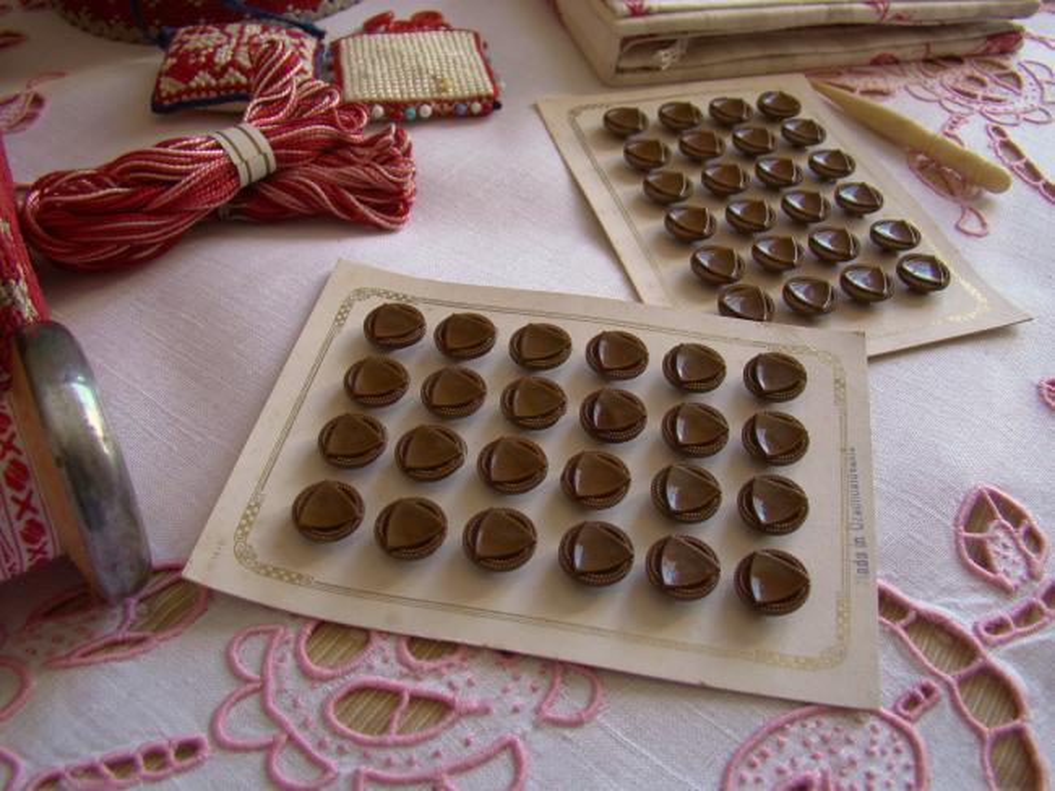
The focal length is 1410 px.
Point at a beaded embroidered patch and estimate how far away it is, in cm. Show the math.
Position in the image: (221, 64)
Edges: (155, 85), (314, 36)
Size in the image = sqrt((314 - 155)^2 + (85 - 36)^2) = 166 px
Actual size: about 4.6 cm
Depth = focal length * actual size / size in the image = 1410 * 4.6 / 166 = 39.1 cm
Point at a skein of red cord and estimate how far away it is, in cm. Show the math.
Position in the image: (211, 182)
Edges: (23, 228), (406, 137)
Size in the image = sqrt((406 - 23)^2 + (228 - 137)^2) = 394 px
Actual size: about 10.1 cm
Depth = focal length * actual size / size in the image = 1410 * 10.1 / 394 = 36.1 cm
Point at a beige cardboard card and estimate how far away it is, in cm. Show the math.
Position in the image: (541, 583)
Edges: (239, 462), (872, 544)
Size in the image = sqrt((872 - 239)^2 + (544 - 462)^2) = 638 px
Actual size: about 14.0 cm
Depth = focal length * actual size / size in the image = 1410 * 14.0 / 638 = 30.9 cm
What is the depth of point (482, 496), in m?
0.314
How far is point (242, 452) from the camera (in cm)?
32.0
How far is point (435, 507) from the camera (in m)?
0.306
